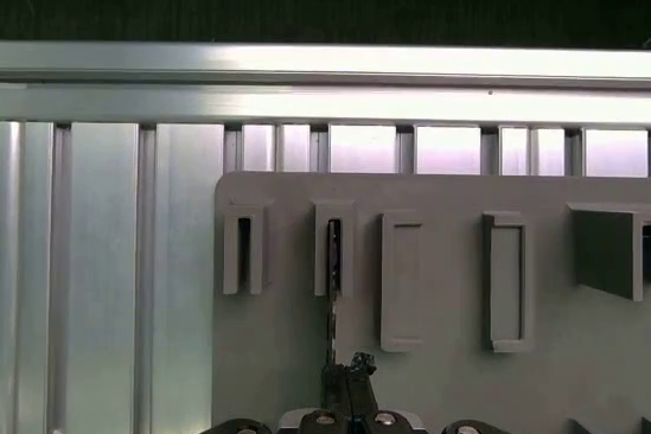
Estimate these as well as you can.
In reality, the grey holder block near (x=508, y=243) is 2 cm wide.
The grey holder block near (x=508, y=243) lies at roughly 20 cm from the camera.
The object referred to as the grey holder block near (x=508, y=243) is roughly 6 cm long.
